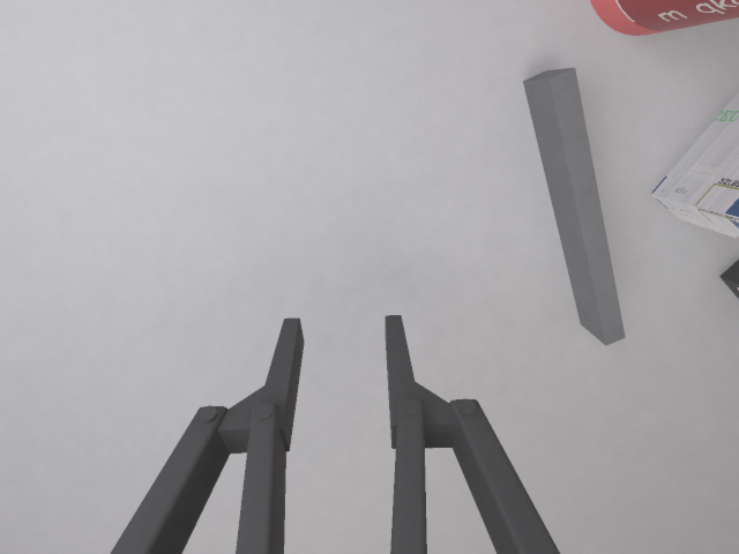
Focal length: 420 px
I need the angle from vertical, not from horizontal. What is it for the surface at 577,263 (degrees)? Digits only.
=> 0
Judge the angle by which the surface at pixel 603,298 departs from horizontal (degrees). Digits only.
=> 1
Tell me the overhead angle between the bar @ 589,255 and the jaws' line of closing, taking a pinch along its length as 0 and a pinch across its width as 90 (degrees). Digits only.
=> 69
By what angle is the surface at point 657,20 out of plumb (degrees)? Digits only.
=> 0
